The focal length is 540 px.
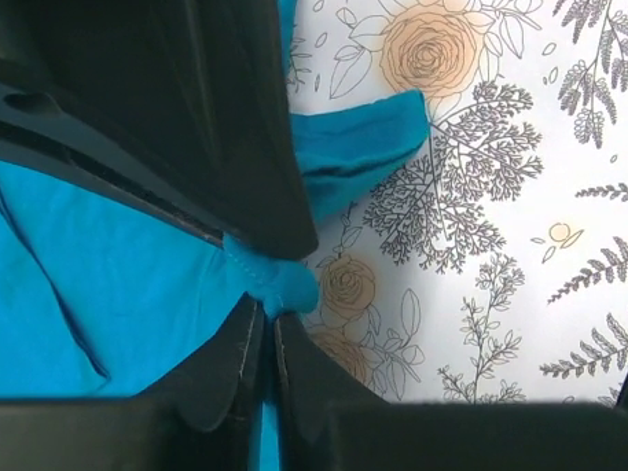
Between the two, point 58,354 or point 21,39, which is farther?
point 58,354

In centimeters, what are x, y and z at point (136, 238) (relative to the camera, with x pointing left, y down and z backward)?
(9.4, 0.1, -27.8)

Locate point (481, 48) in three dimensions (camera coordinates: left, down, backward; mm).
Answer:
(-68, -76, -225)

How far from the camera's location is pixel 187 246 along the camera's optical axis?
27.0 centimetres

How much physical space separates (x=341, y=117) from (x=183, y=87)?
0.13 m

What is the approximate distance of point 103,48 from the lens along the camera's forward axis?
0.11m

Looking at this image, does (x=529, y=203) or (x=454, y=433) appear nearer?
(x=454, y=433)

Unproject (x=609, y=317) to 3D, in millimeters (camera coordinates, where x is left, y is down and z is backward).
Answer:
(-114, 32, -217)

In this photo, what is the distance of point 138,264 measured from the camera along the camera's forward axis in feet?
0.92

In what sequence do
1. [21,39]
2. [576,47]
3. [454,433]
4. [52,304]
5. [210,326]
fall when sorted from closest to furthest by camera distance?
[454,433], [21,39], [576,47], [210,326], [52,304]

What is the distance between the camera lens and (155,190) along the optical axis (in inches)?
4.69

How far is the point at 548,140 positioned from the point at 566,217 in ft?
0.10

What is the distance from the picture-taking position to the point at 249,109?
0.436 ft

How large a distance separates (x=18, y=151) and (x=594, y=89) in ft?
0.67

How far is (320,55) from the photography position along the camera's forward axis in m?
0.24

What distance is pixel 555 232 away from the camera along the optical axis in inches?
8.70

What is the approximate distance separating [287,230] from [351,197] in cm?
9.8

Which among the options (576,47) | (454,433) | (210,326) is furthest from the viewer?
(210,326)

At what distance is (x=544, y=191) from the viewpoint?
0.22 meters

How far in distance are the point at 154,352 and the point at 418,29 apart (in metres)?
0.20

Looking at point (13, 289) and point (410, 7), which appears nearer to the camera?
point (410, 7)

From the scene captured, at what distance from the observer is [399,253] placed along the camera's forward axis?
23.9 centimetres

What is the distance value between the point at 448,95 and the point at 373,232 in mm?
66
